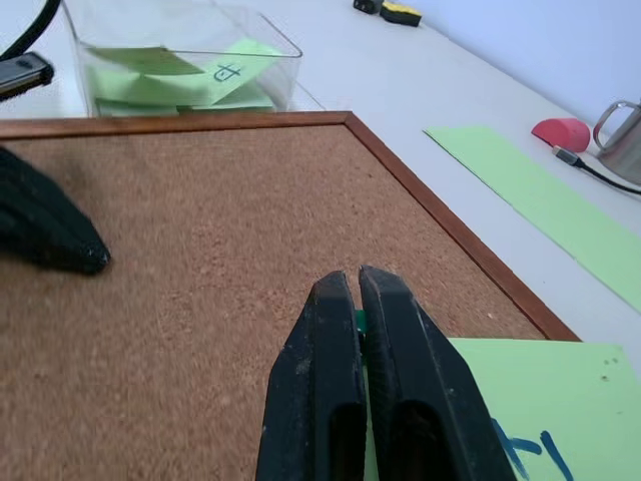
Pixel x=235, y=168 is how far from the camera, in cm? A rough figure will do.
24 centimeters
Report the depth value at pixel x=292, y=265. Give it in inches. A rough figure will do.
8 inches
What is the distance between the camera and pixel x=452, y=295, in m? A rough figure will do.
0.21 meters
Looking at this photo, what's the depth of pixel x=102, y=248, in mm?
166 millimeters
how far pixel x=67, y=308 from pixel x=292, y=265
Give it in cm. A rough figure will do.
10 centimeters
